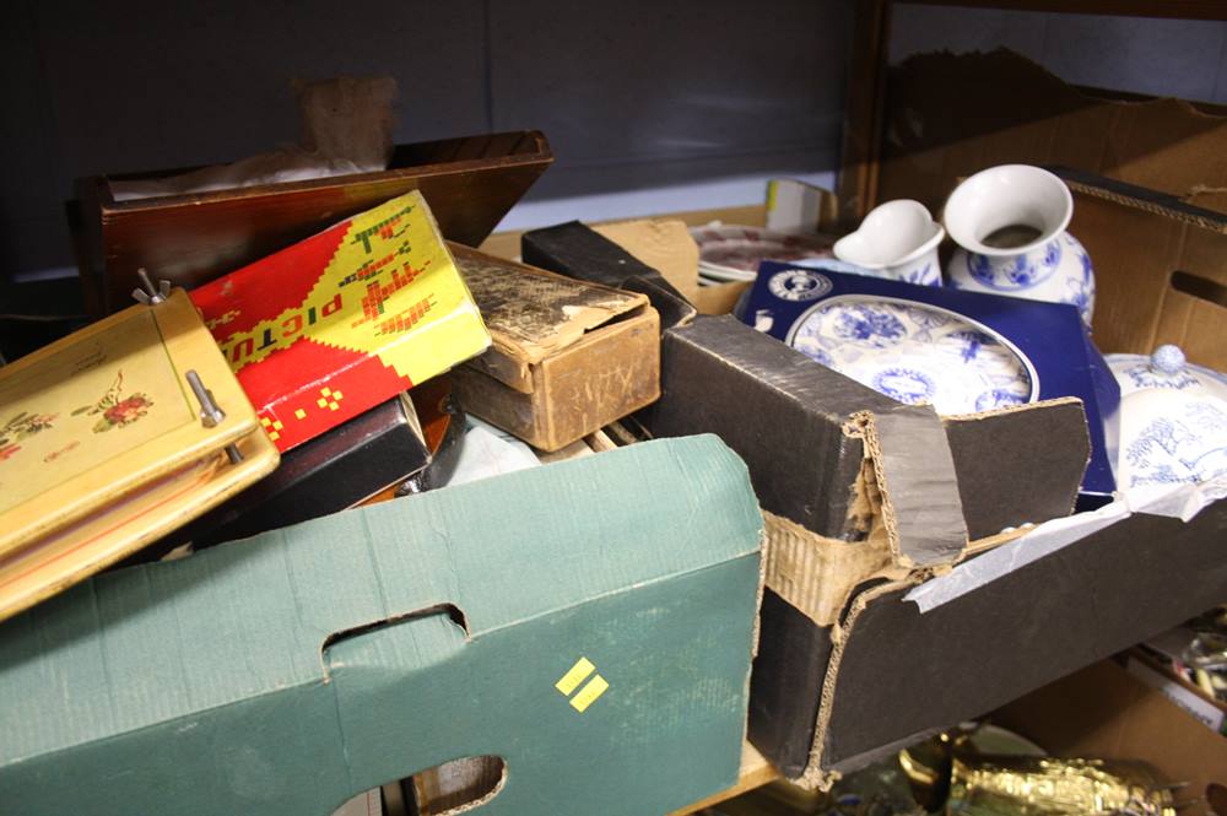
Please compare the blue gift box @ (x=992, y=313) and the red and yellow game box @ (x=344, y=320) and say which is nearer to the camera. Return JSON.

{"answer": "red and yellow game box"}

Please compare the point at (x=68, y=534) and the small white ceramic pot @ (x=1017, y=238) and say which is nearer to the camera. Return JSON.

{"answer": "point at (x=68, y=534)"}

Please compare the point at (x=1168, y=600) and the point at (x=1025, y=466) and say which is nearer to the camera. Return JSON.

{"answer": "point at (x=1025, y=466)"}

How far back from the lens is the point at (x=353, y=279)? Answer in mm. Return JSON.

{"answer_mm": 811}

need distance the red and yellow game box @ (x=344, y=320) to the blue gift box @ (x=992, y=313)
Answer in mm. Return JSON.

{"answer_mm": 487}

